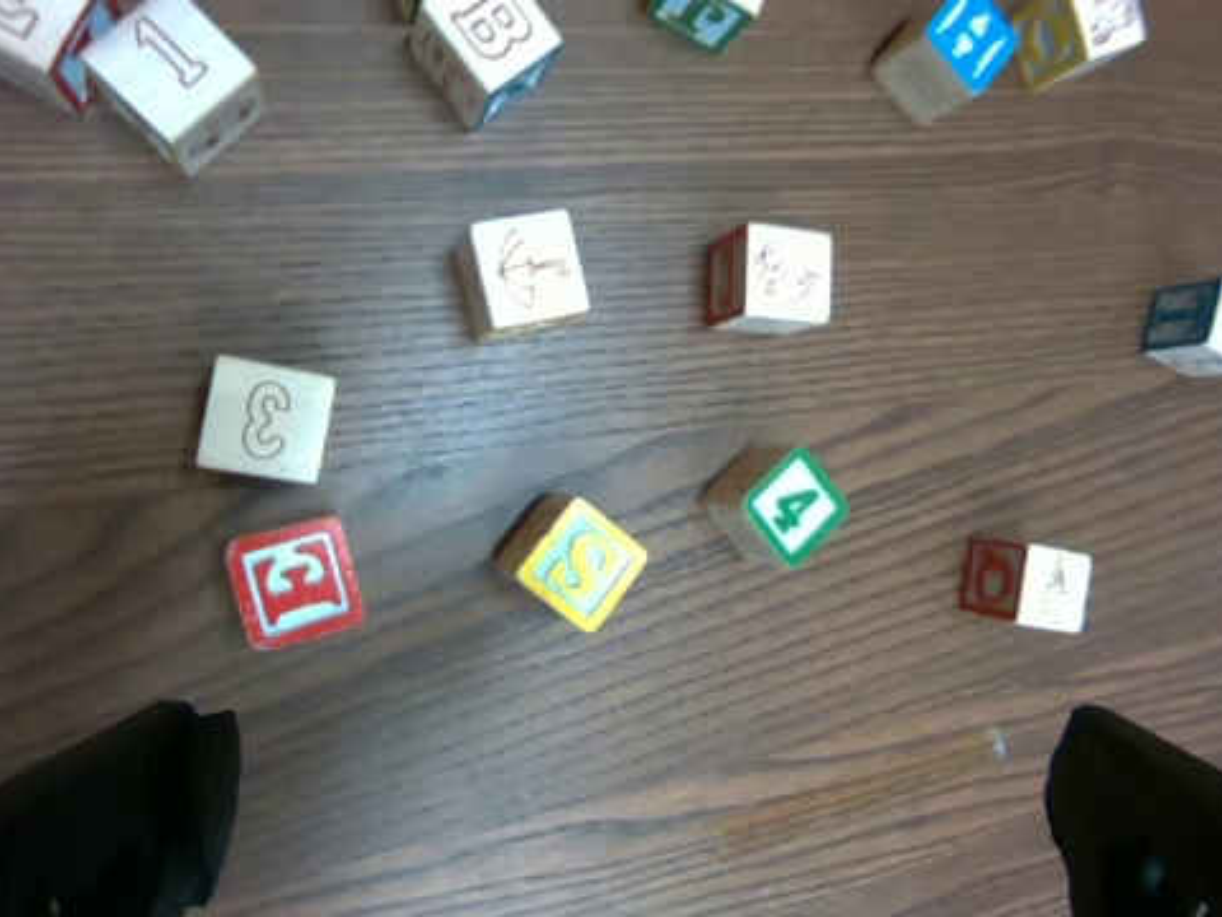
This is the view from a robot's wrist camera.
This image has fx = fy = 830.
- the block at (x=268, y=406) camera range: 21.7 cm
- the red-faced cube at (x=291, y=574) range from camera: 21.9 cm
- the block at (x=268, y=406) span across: 3.0 cm
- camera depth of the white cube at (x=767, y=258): 26.3 cm
